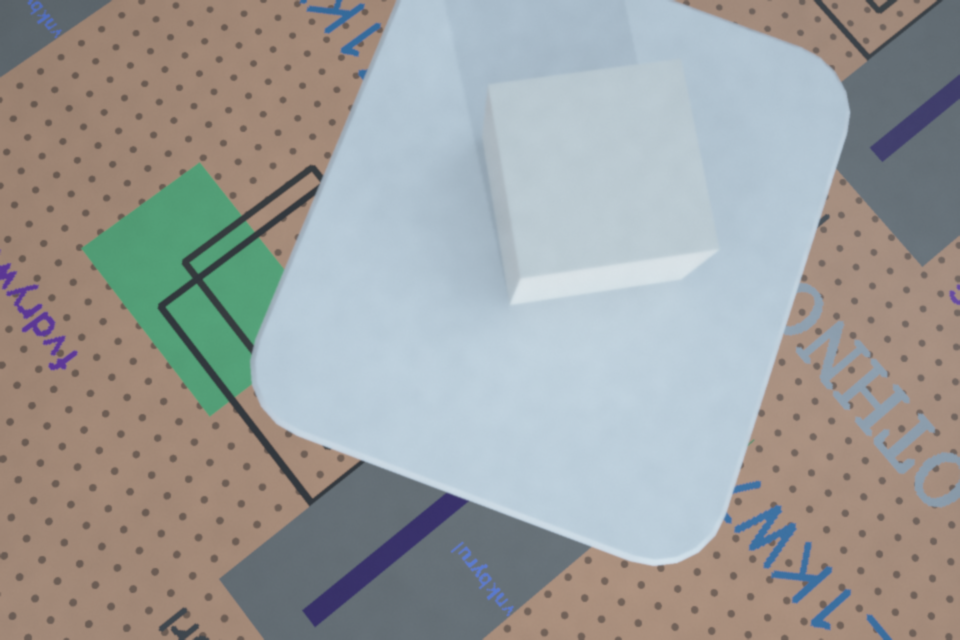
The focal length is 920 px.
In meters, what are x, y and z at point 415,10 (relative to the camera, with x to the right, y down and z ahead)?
(-0.011, -0.053, 0.158)

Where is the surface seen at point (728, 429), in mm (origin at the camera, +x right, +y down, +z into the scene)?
(40, 18, 149)

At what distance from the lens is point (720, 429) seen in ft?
0.488

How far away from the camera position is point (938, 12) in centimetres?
37.3

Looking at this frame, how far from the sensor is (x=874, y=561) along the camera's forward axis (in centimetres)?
33.8

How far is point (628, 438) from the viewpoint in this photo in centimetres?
14.8

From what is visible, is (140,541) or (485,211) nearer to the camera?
(485,211)

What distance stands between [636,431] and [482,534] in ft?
0.647

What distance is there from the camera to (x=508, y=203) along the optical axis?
13.1 centimetres

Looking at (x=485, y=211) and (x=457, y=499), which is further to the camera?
(x=457, y=499)

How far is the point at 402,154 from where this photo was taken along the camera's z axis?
154 millimetres

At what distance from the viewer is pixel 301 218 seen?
0.350 m

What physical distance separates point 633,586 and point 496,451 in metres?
0.208

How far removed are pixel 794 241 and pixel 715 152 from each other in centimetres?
2.0

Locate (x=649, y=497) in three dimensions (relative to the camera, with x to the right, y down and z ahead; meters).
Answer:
(0.027, 0.028, 0.147)

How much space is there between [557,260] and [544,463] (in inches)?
1.40

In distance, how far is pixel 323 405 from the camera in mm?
147

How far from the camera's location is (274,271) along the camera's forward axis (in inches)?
13.63

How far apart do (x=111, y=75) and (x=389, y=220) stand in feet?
0.829

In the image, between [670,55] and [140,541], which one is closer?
[670,55]

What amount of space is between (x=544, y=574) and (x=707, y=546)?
0.199ft
